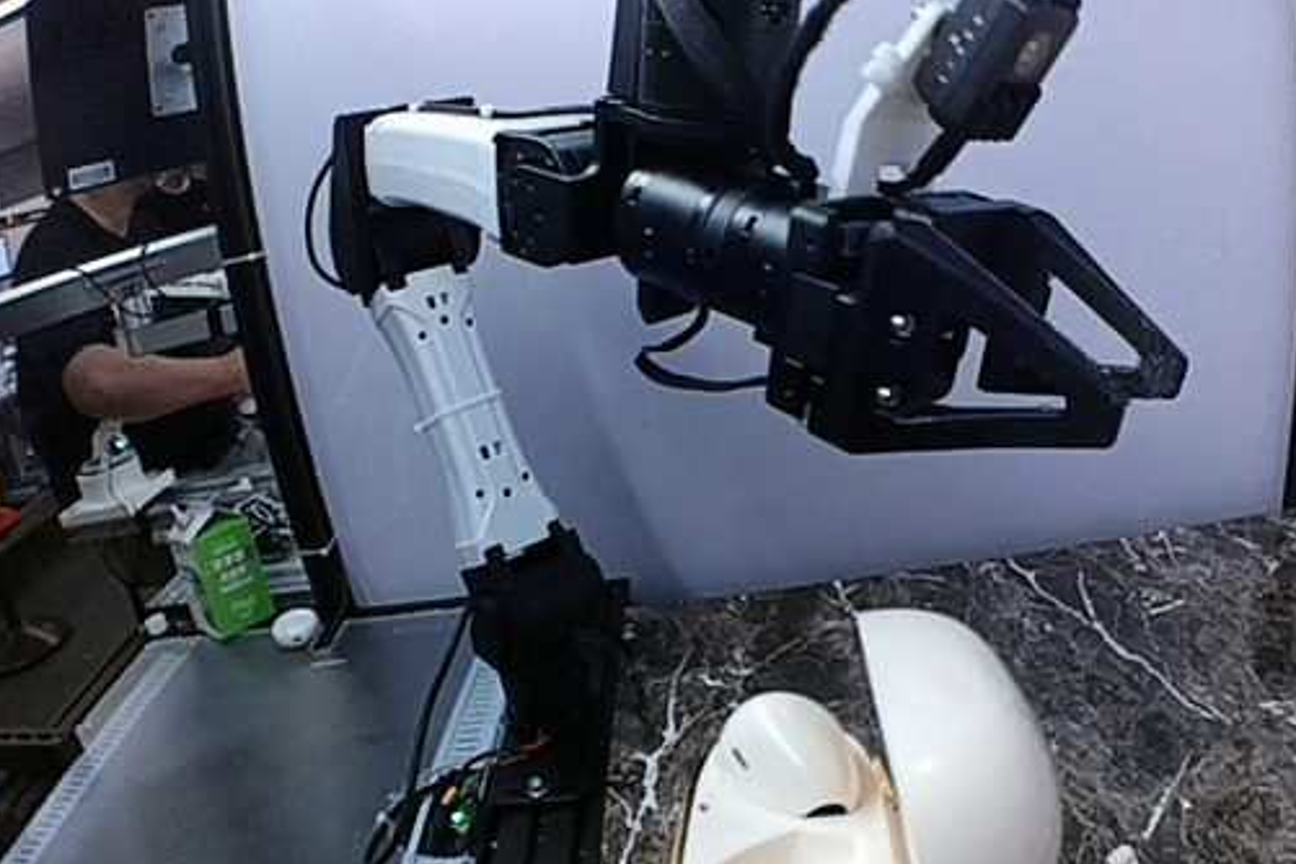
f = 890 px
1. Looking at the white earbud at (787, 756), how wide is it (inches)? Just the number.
0.6
